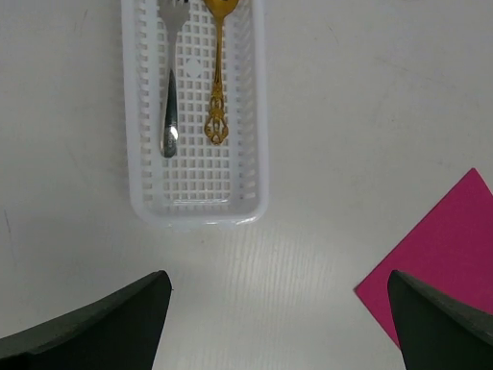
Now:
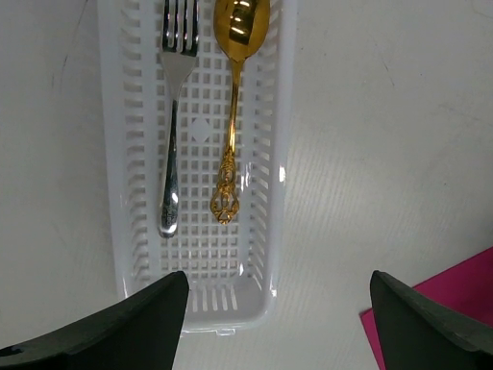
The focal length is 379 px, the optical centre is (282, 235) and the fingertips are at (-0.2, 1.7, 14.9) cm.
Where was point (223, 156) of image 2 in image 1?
[212, 87]
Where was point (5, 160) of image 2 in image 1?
[31, 88]
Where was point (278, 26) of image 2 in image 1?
out of view
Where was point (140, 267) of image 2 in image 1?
[144, 187]
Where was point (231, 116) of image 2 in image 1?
[217, 56]
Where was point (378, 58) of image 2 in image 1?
[323, 21]
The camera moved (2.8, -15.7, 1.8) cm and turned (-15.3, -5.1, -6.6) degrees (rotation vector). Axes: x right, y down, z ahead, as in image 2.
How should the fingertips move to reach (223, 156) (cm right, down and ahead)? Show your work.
In image 1: (212, 87)
Lens distortion: small
Corrected for the turn = (212, 87) rotated by (15.3, 5.1, 6.6) degrees = (264, -51)
Shift in y = -51 - 156 = -207 px
Pixels from centre = -51 - 235 = -286 px
Depth = (focal length * move down - pixels from centre * move ahead) / shift = (379 * (-15.7) - (-286) * 1.8) / (-207) = (-5950.3 - (-514.8)) / (-207) = -5435.5 / (-207) = 26.3 cm
Right of the camera = (x - centre x) * depth / focal length = (223 - 282) * 26.3 / 379 = -4.1 cm
Down from the camera = (y - centre y) * depth / focal length = (156 - 235) * 26.3 / 379 = -5.5 cm
Offset = (right, down, depth) - fingertips = (-4.1, -5.5, 26.3) - (-0.2, 1.7, 14.9) = (-3.9, -7.2, 11.4) cm
Is that point where the fingertips would close? no
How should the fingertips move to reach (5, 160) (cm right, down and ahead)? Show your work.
In image 1: (31, 88)
Lens distortion: small
Corrected for the turn = (31, 88) rotated by (15.3, 5.1, 6.6) degrees = (67, -63)
Shift in y = -63 - 160 = -223 px
Pixels from centre = -63 - 235 = -298 px
Depth = (focal length * move down - pixels from centre * move ahead) / shift = (379 * (-15.7) - (-298) * 1.8) / (-223) = (-5950.3 - (-536.4)) / (-223) = -5413.9 / (-223) = 24.3 cm
Right of the camera: about -18.0 cm
Down from the camera: about -4.9 cm
Offset = (right, down, depth) - fingertips = (-18.0, -4.9, 24.3) - (-0.2, 1.7, 14.9) = (-17.8, -6.6, 9.4) cm
Is that point where the fingertips would close? no
